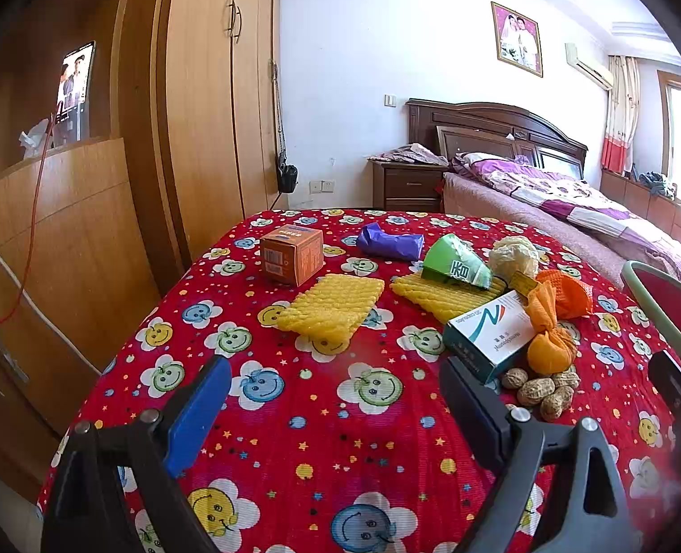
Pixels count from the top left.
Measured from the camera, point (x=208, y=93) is 0.5 m away.
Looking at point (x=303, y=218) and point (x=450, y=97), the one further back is point (x=450, y=97).
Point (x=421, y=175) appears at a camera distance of 1.6 m.
